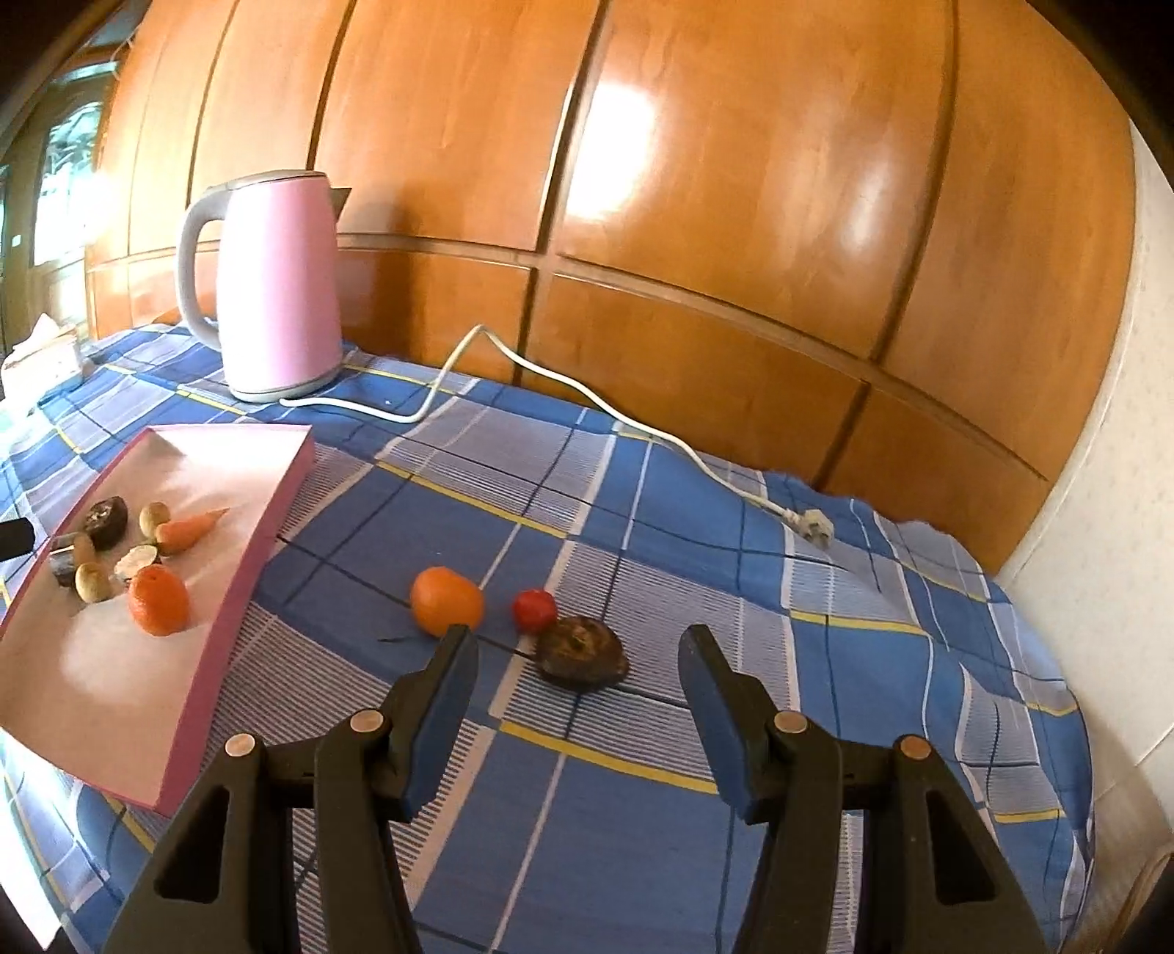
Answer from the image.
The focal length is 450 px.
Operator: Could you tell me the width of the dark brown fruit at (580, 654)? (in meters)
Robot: It measures about 0.045 meters.
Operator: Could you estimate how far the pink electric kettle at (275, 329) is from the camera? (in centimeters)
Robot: Looks like 34.3 centimeters.
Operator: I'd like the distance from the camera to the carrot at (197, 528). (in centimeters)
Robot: About 21.7 centimeters from the camera.
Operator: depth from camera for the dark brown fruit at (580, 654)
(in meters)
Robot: I'd say 0.217 meters.
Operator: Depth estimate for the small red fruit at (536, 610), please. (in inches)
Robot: Depth: 9.5 inches.
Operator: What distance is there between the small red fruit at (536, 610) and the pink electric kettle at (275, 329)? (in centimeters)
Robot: I'd say 37.3 centimeters.
